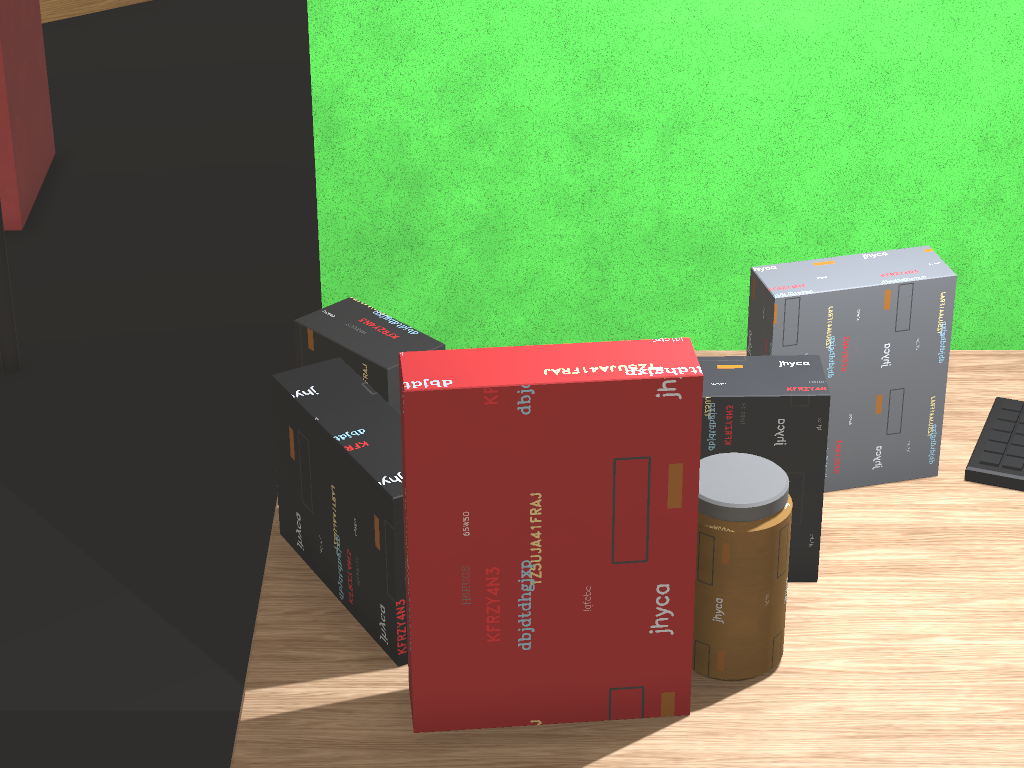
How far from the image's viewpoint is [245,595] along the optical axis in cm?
313.6

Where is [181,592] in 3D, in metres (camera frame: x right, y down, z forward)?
(-0.435, 0.274, 3.143)

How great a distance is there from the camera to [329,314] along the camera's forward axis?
6.886 feet

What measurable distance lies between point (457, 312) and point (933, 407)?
69.5 centimetres

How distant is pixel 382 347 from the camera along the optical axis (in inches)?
80.50

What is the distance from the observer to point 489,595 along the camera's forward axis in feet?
5.39

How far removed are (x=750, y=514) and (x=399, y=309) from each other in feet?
2.97

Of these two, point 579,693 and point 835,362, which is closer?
point 579,693

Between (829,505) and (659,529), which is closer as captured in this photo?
(659,529)

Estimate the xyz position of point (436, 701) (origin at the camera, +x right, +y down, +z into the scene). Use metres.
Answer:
(-0.053, 0.224, 1.682)

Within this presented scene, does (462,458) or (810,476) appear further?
(810,476)

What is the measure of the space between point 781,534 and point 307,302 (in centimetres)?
225.1

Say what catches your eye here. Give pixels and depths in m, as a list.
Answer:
- box [550, 531]: 1.623 m

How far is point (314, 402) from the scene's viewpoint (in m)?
1.81

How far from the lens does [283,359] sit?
3703 millimetres

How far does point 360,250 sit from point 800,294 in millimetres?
722

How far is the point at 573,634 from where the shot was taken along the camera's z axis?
5.467 ft

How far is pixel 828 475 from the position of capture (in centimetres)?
196.7
